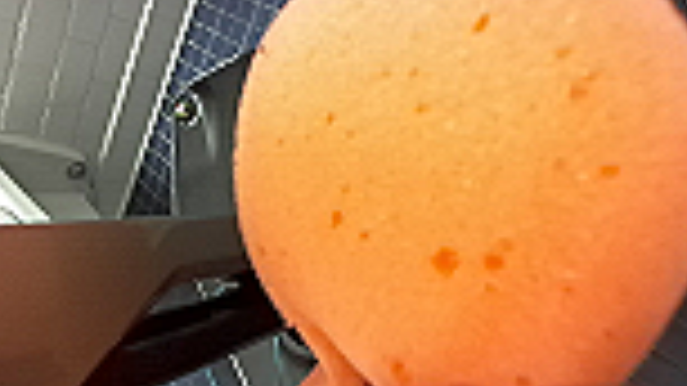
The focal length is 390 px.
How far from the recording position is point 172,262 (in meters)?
0.176

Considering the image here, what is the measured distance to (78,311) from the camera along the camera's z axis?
0.141 meters

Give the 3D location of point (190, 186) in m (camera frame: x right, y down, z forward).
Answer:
(-0.227, -0.010, 0.580)

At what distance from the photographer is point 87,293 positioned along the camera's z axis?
14.5 centimetres

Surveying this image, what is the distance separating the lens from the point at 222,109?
0.567 metres

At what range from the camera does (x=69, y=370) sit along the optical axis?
0.442ft

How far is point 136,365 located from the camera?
0.556 feet

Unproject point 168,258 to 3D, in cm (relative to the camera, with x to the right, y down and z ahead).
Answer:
(-7.9, 2.9, 17.4)

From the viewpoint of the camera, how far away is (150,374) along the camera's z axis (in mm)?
173

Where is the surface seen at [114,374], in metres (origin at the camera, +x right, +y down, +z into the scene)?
(-0.096, 0.076, 0.161)

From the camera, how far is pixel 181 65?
3.233ft

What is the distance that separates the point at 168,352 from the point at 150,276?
0.143ft

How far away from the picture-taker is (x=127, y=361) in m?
0.167
